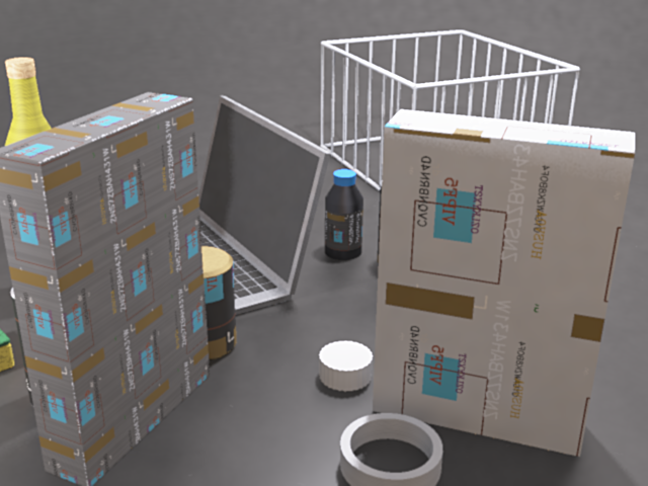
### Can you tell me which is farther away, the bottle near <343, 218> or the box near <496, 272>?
I think the bottle.

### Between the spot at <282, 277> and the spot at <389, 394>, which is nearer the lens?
The spot at <389, 394> is nearer the lens.

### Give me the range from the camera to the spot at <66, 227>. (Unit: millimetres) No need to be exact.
Estimated at 619 mm.

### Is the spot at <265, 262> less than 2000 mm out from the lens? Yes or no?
yes

